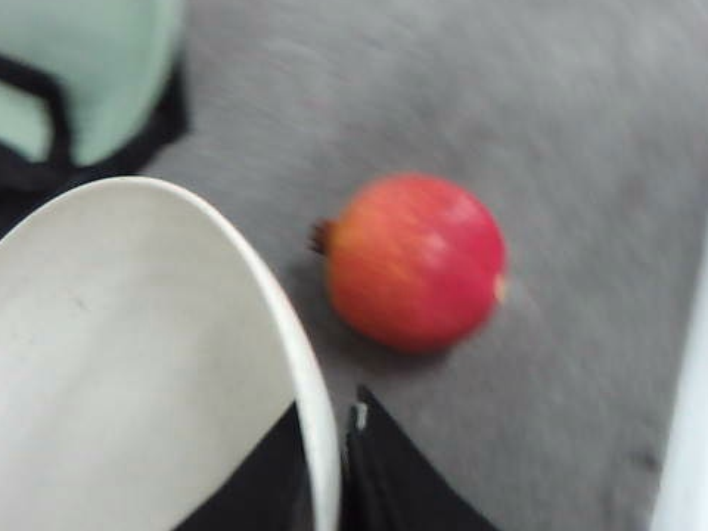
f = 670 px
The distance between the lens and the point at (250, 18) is 519 millimetres.
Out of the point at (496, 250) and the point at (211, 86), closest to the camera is the point at (496, 250).
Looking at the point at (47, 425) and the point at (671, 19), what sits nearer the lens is the point at (47, 425).
